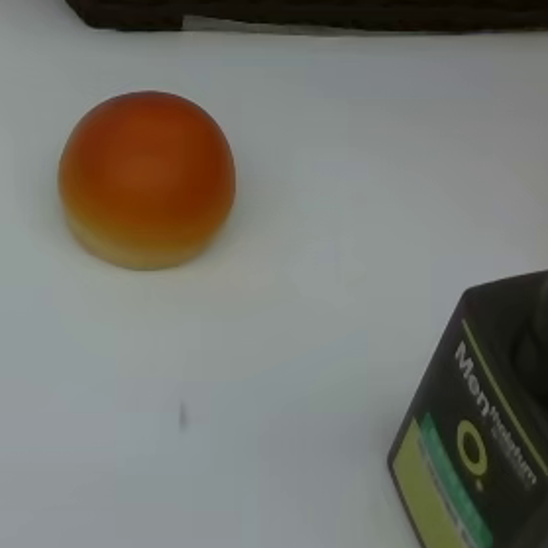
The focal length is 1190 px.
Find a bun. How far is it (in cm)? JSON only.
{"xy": [150, 177], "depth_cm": 42.0}
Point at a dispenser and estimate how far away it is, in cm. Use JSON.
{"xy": [529, 454], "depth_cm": 31.0}
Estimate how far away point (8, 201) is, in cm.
46.9
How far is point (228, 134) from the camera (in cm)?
49.6
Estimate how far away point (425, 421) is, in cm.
36.8
